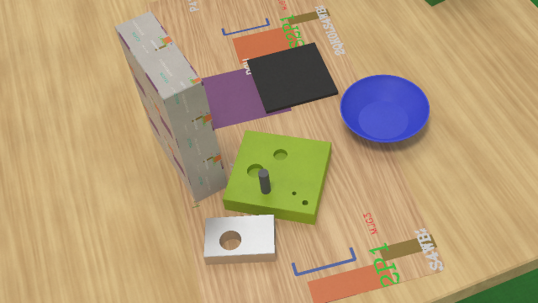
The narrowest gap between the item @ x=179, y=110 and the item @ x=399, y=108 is 0.136 meters.
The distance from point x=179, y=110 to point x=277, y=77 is 0.221 meters.
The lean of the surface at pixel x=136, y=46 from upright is 90°.
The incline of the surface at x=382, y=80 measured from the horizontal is 56°.
